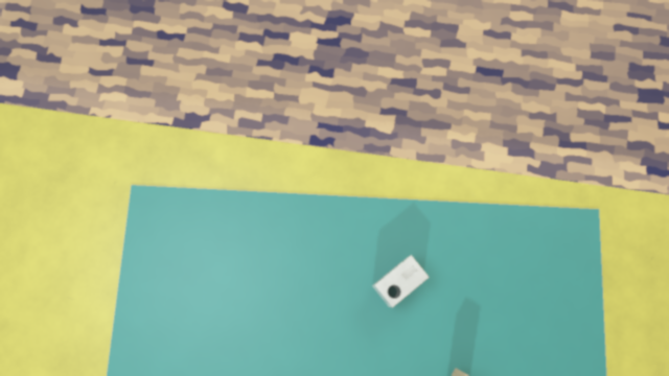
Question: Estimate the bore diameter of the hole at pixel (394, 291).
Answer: 18 millimeters

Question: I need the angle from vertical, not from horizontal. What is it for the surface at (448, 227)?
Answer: 90 degrees

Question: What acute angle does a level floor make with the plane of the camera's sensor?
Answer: 11 degrees

